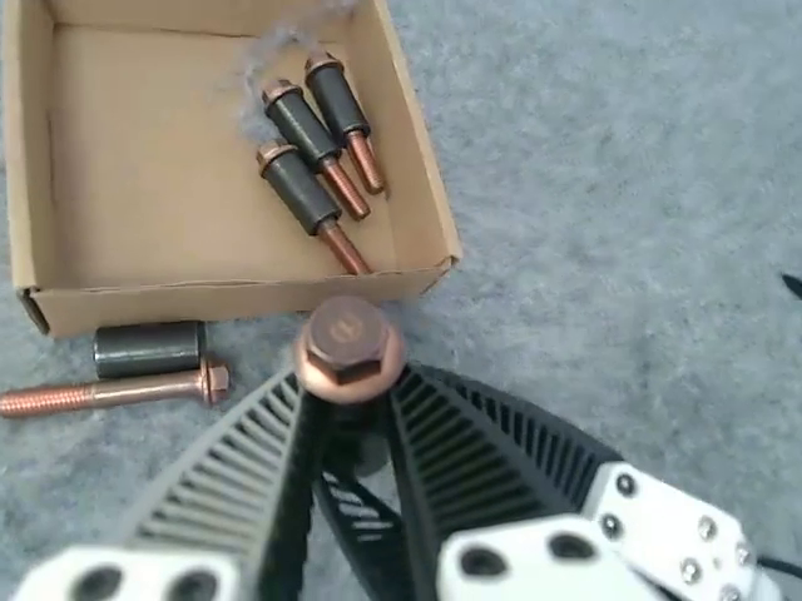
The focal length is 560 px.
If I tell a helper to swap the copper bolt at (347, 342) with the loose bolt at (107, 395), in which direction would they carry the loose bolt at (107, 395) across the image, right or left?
right

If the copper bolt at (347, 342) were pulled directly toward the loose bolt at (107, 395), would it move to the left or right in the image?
left

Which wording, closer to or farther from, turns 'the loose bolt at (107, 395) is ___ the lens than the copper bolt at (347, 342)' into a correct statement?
farther from

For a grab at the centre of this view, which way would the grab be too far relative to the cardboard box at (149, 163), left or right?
right

